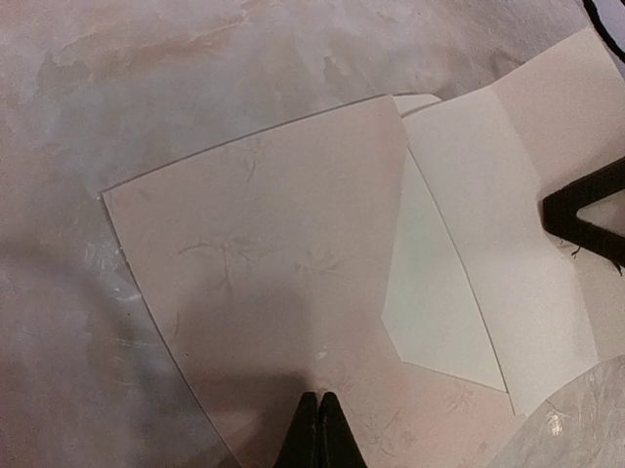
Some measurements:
Report the depth value at the spot at (x=210, y=70). (in mm)
109 millimeters.
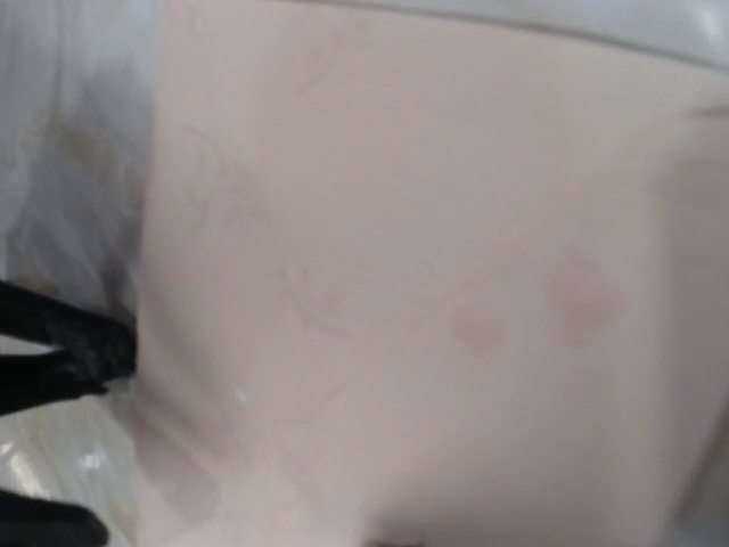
Report the depth value at the spot at (x=144, y=223). (in mm)
124 millimeters.
